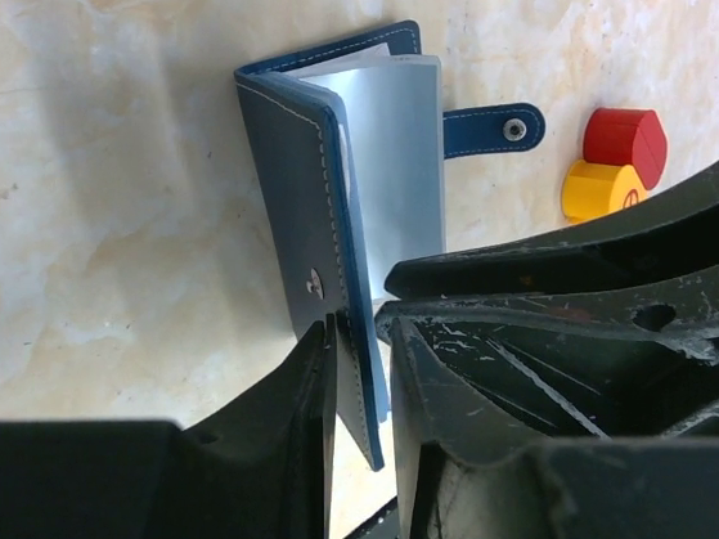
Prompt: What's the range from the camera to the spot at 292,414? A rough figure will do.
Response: 9 cm

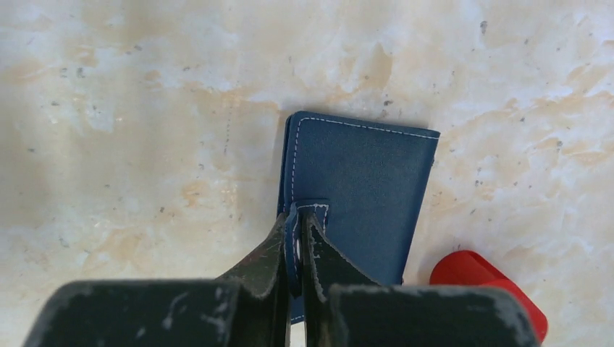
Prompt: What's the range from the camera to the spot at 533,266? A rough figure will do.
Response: 20 cm

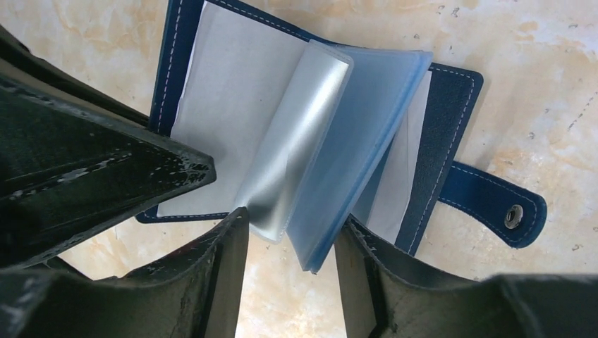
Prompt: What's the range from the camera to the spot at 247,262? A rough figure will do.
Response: 20 cm

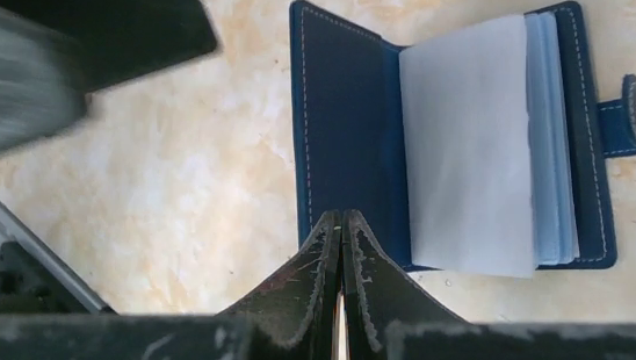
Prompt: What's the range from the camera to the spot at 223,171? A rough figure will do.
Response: 31 cm

